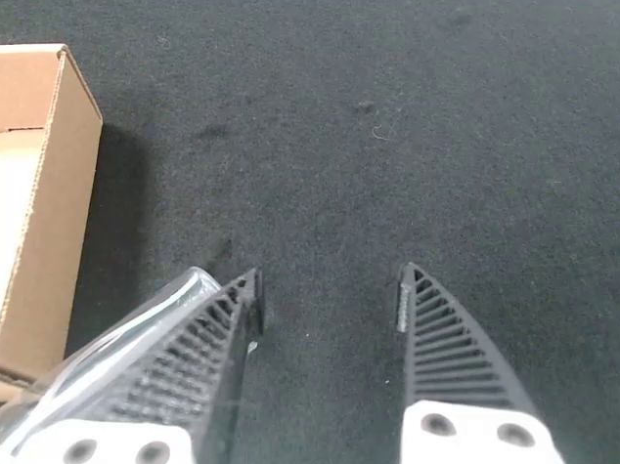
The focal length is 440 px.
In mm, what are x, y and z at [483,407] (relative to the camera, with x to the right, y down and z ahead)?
(32, 32, 82)

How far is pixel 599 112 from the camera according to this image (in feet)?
0.845

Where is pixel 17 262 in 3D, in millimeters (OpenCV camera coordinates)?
(-101, 10, 153)

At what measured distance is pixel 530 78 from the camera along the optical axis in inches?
10.65

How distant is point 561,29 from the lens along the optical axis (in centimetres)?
29.2

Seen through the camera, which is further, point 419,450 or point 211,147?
point 211,147

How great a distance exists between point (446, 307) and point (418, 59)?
21.0cm

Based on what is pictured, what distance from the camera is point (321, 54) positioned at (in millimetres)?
280

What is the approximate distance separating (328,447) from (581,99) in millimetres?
240

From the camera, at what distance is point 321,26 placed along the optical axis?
293mm

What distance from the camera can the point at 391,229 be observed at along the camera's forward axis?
0.721 feet

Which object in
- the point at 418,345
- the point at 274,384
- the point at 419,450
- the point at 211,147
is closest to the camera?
the point at 419,450

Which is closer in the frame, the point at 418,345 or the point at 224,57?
the point at 418,345

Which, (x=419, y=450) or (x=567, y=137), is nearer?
(x=419, y=450)

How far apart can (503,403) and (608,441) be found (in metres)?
0.128

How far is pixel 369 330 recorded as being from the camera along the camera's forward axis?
195mm

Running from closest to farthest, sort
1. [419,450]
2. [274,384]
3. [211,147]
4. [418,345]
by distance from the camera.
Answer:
[419,450]
[418,345]
[274,384]
[211,147]

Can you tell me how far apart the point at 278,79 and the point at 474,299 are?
16.9cm

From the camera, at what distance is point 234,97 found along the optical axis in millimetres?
262

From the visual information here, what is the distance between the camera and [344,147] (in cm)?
24.5

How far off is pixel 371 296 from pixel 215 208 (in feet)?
0.291

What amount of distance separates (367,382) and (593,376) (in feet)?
0.309

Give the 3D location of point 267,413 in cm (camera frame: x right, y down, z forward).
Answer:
(-1.7, 7.3, 17.9)
